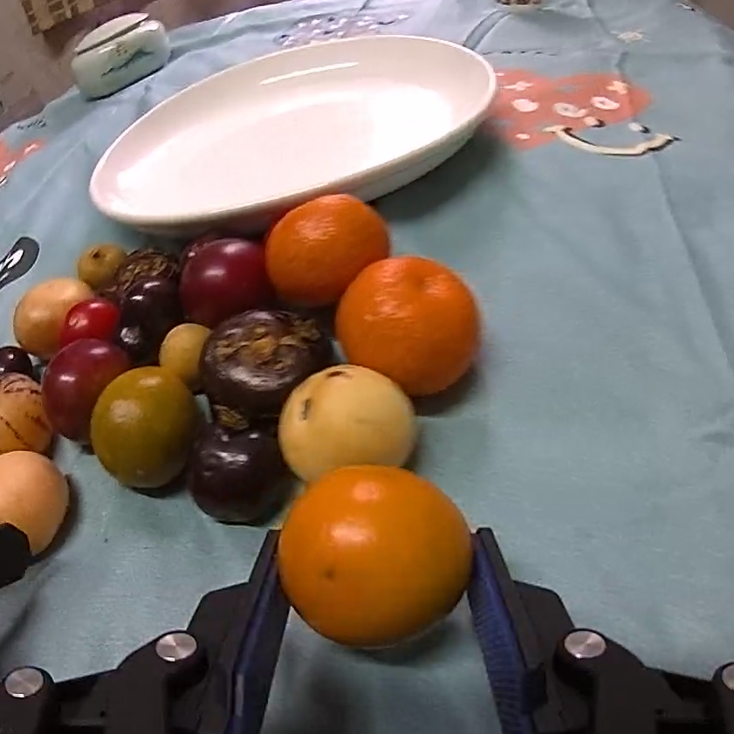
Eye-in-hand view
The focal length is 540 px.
I'm about to grab the orange located at (373,545). How wide is it? [cm] 3.7 cm
Compare the depth of the orange located at (373,545) and the white plate; which is closer to the camera? the orange
